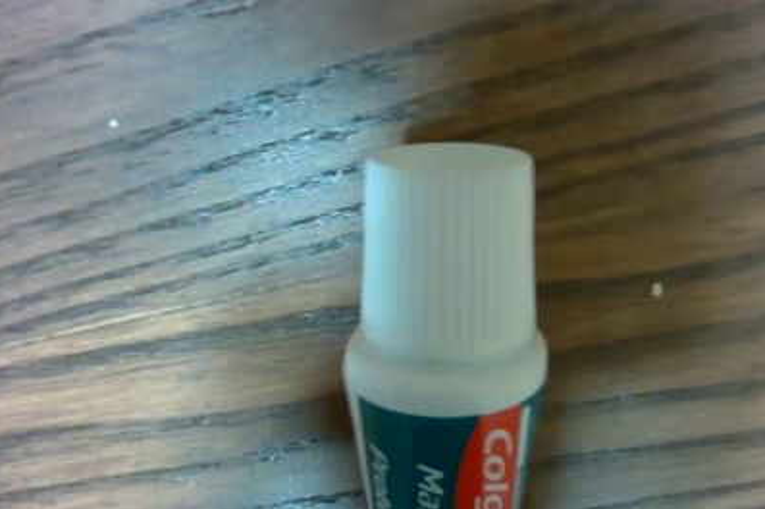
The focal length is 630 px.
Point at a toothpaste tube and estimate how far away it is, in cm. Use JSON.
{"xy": [446, 355], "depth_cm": 6.0}
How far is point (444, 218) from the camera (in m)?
0.06
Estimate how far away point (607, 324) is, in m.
0.08
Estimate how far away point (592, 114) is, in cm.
6.8
